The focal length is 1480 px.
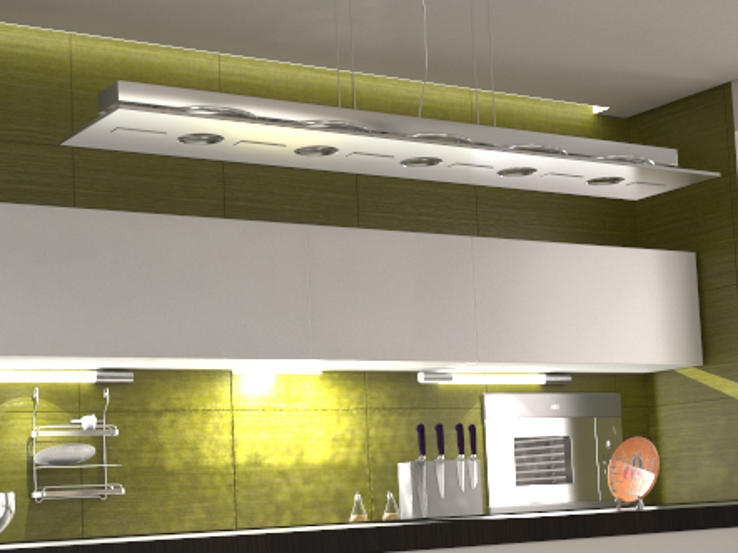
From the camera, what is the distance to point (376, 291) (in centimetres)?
481

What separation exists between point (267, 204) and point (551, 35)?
110 cm

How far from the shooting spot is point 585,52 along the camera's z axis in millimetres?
5074

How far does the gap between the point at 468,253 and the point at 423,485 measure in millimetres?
805

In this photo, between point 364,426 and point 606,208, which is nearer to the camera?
point 364,426

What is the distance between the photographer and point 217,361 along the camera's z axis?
4563mm

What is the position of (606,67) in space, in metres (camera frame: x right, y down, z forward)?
(0.84, -0.74, 5.27)

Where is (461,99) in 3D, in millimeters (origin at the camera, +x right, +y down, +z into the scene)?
(346, -657, 5544)

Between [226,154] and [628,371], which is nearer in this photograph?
[226,154]

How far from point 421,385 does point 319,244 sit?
2.62ft

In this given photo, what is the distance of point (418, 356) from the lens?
15.9 feet

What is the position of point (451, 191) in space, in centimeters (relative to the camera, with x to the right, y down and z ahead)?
(30, -31, 546)

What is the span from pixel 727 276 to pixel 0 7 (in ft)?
9.05

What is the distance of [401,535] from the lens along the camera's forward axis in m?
2.97

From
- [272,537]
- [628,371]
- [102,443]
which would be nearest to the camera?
[272,537]

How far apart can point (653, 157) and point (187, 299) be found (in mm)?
1453

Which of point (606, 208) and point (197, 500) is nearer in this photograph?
point (197, 500)

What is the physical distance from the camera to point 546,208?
5691 millimetres

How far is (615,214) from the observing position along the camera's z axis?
231 inches

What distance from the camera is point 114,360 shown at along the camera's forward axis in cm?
437

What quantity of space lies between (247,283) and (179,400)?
1.57 ft

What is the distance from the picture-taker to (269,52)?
493 centimetres

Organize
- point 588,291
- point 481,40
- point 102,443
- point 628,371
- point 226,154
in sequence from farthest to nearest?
point 628,371 → point 588,291 → point 481,40 → point 102,443 → point 226,154
